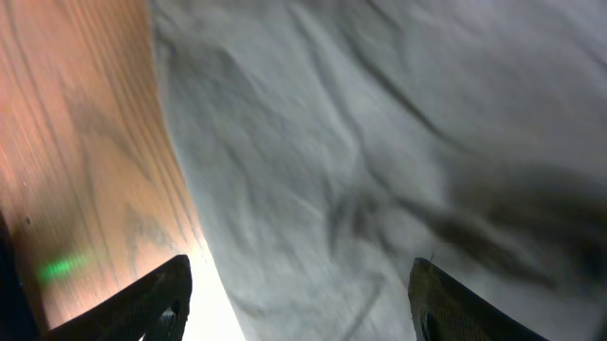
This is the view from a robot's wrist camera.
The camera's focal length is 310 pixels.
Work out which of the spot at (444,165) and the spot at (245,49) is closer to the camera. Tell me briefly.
The spot at (444,165) is closest.
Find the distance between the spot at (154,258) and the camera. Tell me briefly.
It's about 8.1 inches away.
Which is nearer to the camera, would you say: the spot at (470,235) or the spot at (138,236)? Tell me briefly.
The closer one is the spot at (470,235).
